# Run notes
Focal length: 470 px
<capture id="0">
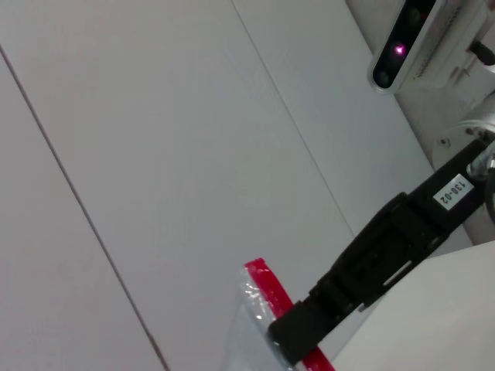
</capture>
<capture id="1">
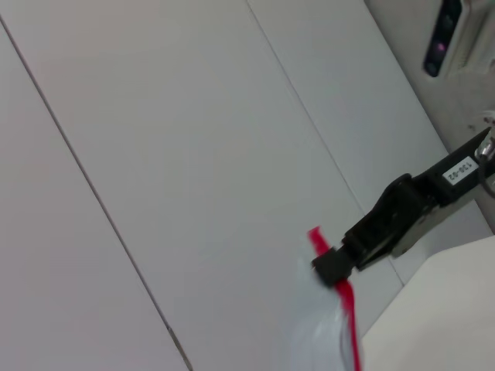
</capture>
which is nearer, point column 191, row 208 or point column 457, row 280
point column 191, row 208
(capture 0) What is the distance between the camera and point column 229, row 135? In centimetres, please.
54.9
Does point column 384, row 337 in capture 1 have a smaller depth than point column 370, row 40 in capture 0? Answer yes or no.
Yes
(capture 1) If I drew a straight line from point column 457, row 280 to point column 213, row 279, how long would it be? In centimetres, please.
31.7
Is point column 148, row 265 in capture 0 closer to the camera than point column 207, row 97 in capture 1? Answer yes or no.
Yes
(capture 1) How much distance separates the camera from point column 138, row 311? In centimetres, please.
41.2
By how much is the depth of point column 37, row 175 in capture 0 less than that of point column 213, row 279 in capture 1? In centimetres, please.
7.3
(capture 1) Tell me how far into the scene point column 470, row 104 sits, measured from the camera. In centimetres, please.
70.7
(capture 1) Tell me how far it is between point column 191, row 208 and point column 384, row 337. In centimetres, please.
27.2
